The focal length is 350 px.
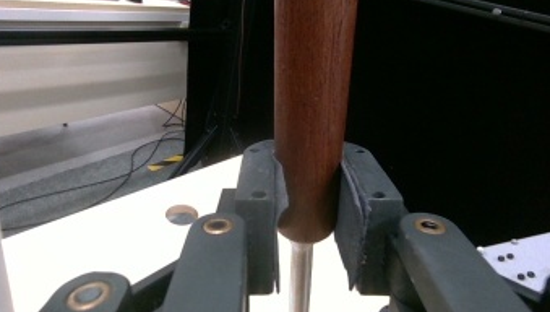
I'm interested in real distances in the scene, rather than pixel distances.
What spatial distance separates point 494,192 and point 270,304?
0.939 meters

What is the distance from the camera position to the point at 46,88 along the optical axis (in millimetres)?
1331

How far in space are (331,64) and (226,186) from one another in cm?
55.6

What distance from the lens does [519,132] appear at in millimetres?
993

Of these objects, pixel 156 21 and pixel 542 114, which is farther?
pixel 156 21

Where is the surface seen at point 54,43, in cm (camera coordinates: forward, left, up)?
(90.9, 58.2, 29.8)

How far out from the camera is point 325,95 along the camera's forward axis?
0.084 metres

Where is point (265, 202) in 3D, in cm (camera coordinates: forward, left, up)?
(7.7, 0.2, -1.0)

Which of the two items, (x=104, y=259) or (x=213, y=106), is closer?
(x=104, y=259)

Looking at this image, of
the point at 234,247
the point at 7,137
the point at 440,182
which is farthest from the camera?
the point at 7,137

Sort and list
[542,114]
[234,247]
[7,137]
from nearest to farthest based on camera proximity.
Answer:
[234,247], [542,114], [7,137]

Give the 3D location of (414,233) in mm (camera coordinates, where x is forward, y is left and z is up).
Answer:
(71, -28, -15)

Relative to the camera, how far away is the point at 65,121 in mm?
1450

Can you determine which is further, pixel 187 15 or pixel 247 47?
pixel 187 15

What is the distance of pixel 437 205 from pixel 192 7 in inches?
43.46

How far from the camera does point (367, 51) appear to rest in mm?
1166

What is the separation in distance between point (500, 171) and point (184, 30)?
1118 millimetres

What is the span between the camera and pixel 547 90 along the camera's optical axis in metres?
0.929

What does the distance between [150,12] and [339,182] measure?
63.30 inches

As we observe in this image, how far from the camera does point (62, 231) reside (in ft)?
1.506

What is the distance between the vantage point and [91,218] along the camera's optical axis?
488 millimetres

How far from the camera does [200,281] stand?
0.057m

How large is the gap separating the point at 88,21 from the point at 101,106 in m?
0.400
